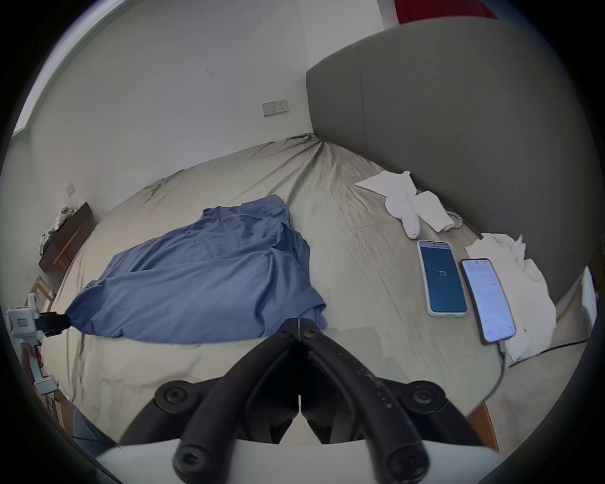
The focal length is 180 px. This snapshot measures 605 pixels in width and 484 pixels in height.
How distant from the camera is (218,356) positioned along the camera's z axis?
0.643 ft

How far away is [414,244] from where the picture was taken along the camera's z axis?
296mm

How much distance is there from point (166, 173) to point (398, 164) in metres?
1.510

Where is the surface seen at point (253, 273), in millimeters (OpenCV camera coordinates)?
(-82, 51, 290)

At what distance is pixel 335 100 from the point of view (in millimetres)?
664

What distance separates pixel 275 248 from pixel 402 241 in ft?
0.774

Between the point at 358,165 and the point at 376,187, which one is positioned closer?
the point at 376,187

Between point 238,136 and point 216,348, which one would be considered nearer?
point 216,348

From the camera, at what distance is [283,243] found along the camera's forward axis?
30.9 cm

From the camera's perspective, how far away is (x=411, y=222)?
1.009 ft

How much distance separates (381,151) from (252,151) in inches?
32.16

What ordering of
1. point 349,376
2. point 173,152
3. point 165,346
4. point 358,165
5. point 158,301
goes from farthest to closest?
point 173,152
point 358,165
point 158,301
point 165,346
point 349,376

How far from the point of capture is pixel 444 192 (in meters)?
0.340

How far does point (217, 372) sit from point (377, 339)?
0.698 ft

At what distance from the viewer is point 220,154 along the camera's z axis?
3.681 ft

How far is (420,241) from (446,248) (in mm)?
56

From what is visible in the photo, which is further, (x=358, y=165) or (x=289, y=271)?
(x=358, y=165)

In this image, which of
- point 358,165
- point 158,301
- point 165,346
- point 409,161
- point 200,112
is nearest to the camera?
point 165,346

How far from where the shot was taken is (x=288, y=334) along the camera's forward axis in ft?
0.280

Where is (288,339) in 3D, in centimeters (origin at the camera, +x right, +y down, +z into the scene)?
(-0.7, 4.8, 8.1)

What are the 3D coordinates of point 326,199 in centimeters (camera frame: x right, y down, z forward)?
(6.2, -10.8, 44.3)

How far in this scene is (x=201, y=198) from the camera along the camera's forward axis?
1.938ft

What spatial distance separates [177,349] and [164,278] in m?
0.179
